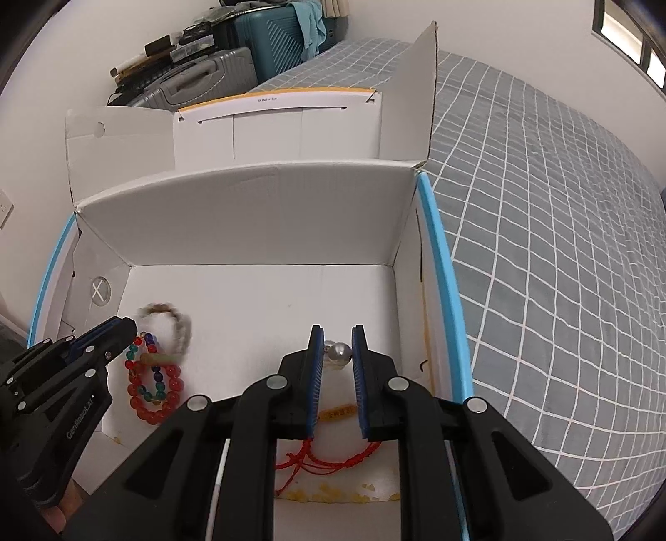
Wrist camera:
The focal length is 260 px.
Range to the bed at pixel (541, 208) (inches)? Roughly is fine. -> around 12 inches
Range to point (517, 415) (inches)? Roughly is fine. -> around 6 inches
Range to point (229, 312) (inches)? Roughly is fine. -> around 9 inches
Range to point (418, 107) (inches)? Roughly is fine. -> around 6 inches
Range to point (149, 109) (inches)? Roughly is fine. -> around 10 inches
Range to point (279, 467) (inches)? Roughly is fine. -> around 6 inches
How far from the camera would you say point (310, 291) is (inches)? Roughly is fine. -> around 9 inches
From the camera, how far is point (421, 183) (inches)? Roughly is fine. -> around 6 inches
